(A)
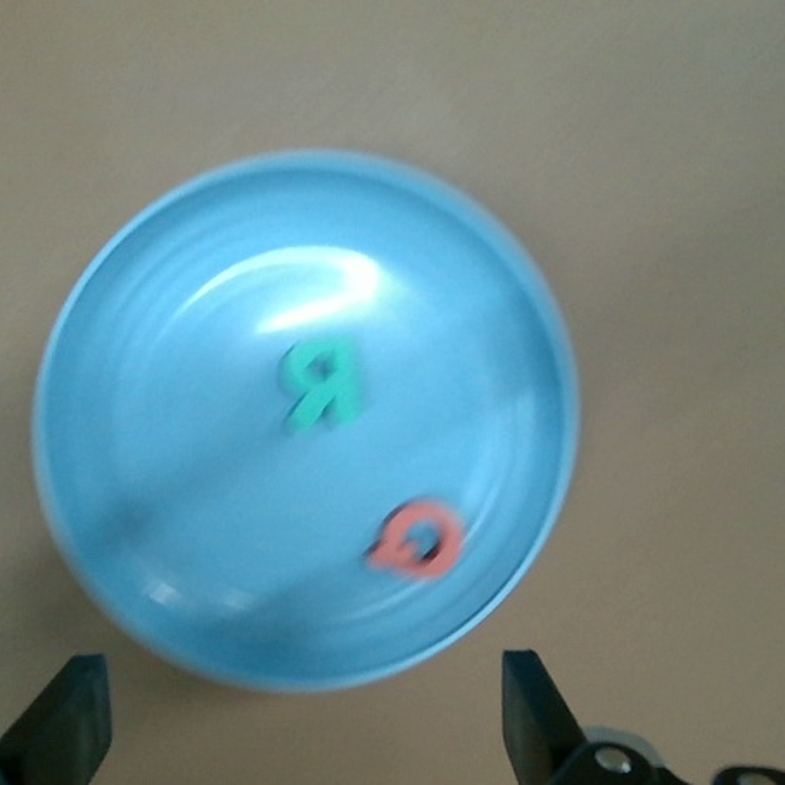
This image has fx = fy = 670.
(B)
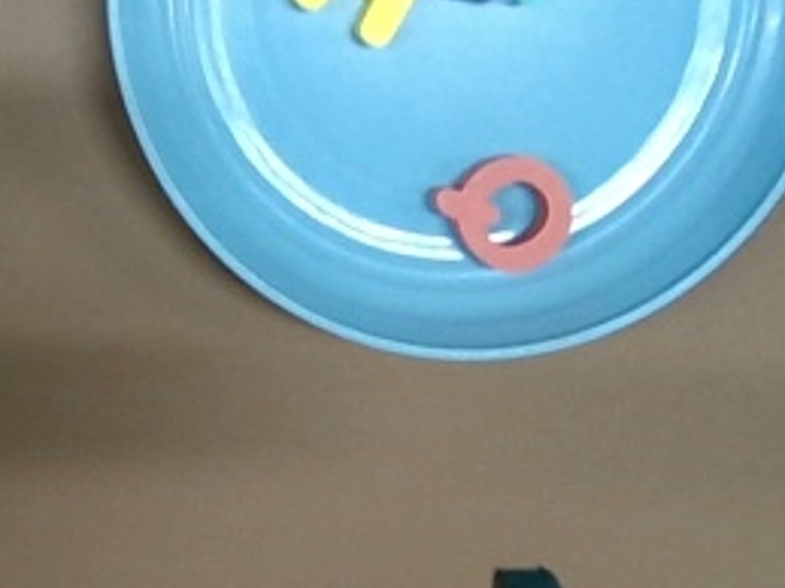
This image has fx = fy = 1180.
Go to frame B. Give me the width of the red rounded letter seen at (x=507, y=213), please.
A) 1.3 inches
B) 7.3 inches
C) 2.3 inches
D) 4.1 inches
A
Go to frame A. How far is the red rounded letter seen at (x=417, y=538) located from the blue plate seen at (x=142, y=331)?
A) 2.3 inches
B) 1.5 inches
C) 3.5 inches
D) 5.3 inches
D
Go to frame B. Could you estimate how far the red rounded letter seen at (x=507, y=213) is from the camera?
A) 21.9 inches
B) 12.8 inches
B
